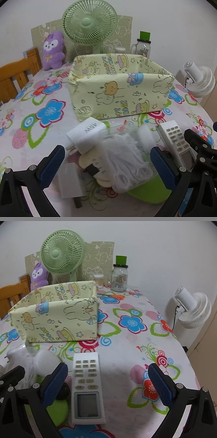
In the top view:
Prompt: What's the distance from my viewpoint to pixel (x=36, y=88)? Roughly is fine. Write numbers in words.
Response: Thirty-two centimetres.

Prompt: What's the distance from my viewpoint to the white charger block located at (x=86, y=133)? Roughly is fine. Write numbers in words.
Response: Fifteen centimetres.

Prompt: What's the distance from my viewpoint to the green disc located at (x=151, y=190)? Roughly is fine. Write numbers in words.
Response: Ten centimetres.

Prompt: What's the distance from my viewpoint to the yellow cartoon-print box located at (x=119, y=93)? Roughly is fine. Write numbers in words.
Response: Seventeen centimetres.

